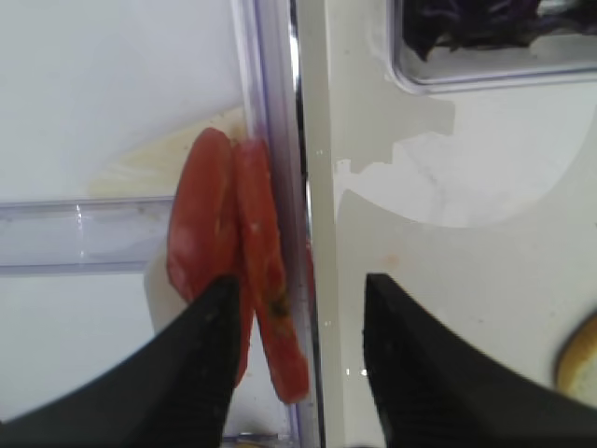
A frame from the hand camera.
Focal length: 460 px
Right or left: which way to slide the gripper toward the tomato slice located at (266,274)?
left
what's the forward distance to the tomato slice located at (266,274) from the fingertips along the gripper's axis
0.6 inches
